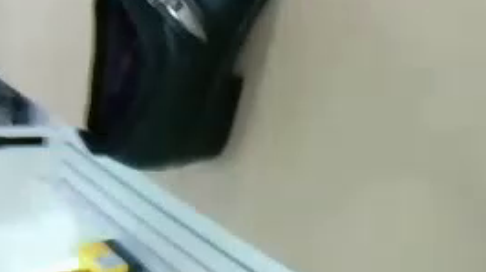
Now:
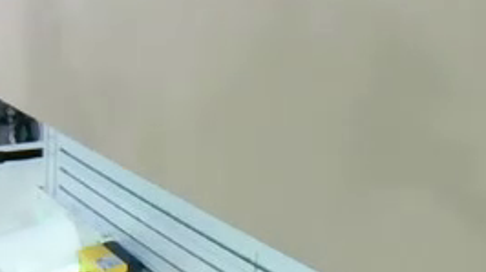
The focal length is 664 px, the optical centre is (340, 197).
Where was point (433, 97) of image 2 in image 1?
[482, 135]
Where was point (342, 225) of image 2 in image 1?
[373, 252]
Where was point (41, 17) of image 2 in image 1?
[64, 7]
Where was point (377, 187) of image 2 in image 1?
[414, 218]
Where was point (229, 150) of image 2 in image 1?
[258, 165]
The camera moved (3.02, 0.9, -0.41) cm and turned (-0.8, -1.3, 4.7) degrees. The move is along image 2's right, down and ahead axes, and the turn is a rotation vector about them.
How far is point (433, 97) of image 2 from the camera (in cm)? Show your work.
Same point in image 1: (482, 135)
Lens distortion: small
Corrected for the turn = (482, 135) rotated by (0.8, 1.3, -4.7) degrees = (492, 113)
Disparity in x = 492 − 433 = 59 px
Pixels from centre = 492 − 340 = 152 px
Depth = (focal length × move right − pixels from centre × move ahead) / disparity = (664 × 3.02 − 152 × (-0.41)) / 59 = (2005.28 − (-62.32)) / 59 = 2067.6 / 59 = 35.0 cm
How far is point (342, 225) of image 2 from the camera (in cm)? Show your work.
Same point in image 1: (373, 252)
Lens distortion: small
Corrected for the turn = (373, 252) rotated by (0.8, 1.3, -4.7) degrees = (392, 239)
Disparity in x = 392 − 342 = 50 px
Pixels from centre = 392 − 340 = 52 px
Depth = (focal length × move right − pixels from centre × move ahead) / disparity = (664 × 3.02 − 52 × (-0.41)) / 50 = (2005.28 − (-21.32)) / 50 = 2026.6 / 50 = 40.5 cm
